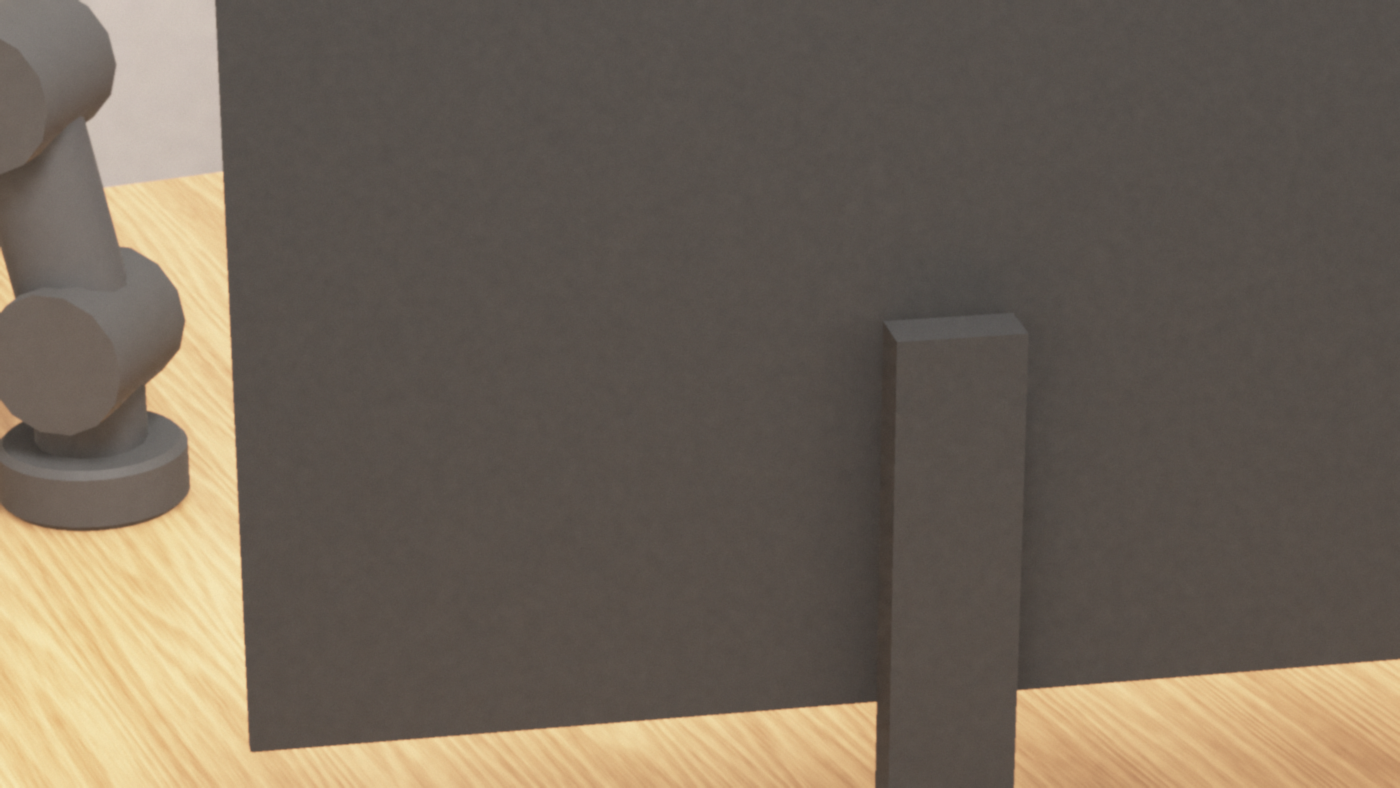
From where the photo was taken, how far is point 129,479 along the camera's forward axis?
2.138m

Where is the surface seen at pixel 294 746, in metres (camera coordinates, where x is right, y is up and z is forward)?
(-0.169, -0.147, 1.662)

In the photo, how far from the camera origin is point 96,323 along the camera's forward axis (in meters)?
2.102

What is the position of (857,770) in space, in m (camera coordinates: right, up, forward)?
(0.074, -0.177, 1.880)

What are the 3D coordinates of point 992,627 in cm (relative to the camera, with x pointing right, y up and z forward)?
(12.3, -9.8, 167.2)

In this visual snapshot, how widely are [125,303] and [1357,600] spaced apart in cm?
72.9

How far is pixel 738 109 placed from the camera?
159.7cm

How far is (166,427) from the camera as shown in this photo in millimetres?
2192

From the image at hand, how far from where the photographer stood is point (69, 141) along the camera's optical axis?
210.5cm

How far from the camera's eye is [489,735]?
1914 mm

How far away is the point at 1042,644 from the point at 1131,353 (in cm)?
13.5

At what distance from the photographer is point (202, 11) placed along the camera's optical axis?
4912mm

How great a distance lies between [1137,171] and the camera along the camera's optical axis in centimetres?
163.8

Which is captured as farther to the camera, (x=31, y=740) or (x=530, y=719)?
(x=31, y=740)

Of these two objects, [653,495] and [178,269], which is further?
[178,269]

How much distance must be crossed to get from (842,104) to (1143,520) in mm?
234

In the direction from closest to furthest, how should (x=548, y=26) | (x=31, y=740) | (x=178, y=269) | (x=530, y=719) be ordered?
(x=548, y=26) → (x=530, y=719) → (x=31, y=740) → (x=178, y=269)

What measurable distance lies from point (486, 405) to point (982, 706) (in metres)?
0.250

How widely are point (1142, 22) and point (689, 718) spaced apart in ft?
1.569

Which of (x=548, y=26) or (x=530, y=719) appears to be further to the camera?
(x=530, y=719)

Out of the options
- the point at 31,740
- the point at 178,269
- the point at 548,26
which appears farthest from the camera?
the point at 178,269

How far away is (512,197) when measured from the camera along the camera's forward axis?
1.593 meters

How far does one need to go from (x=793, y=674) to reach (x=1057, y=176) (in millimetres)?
241
